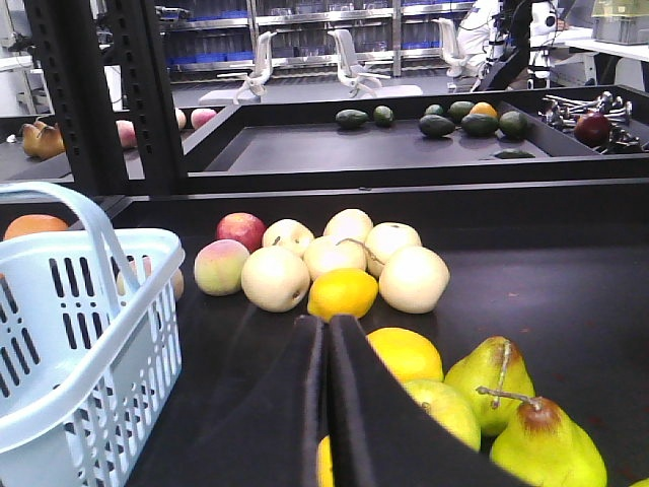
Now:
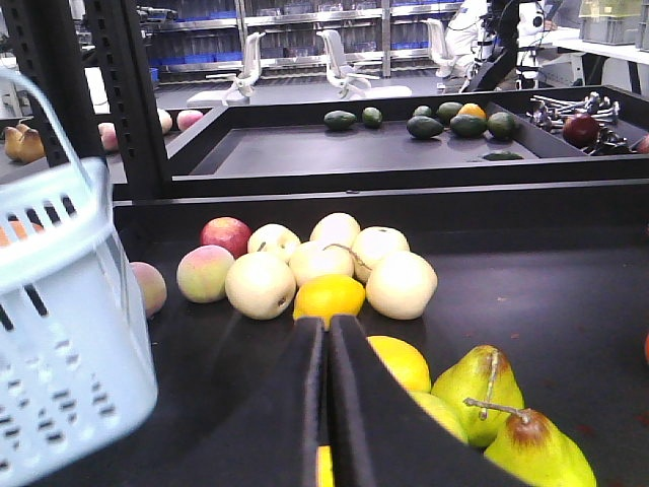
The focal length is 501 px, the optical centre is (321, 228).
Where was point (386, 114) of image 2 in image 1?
[398, 112]
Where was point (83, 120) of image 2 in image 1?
[102, 117]
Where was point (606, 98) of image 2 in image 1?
[619, 98]
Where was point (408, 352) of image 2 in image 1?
[420, 344]
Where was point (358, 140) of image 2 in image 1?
[370, 138]
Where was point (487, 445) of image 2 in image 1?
[498, 434]
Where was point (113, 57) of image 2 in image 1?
[132, 55]
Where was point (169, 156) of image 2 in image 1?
[185, 153]
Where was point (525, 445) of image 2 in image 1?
[537, 432]
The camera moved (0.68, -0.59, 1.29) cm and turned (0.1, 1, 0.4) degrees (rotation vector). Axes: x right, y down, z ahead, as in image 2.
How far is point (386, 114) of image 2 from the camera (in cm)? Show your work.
Same point in image 1: (398, 112)
Lens distortion: small
Corrected for the turn = (398, 112) rotated by (-0.1, -1, -0.4) degrees = (388, 113)
Parallax in x = 388 - 386 = 2 px, too small to triangulate
Depth by eye: about 157.1 cm
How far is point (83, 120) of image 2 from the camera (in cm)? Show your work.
Same point in image 1: (102, 117)
Lens distortion: small
Corrected for the turn = (102, 117) rotated by (-0.1, -1, -0.4) degrees = (91, 119)
Parallax in x = 91 - 83 = 8 px, too small to triangulate
Depth by eye: about 87.3 cm
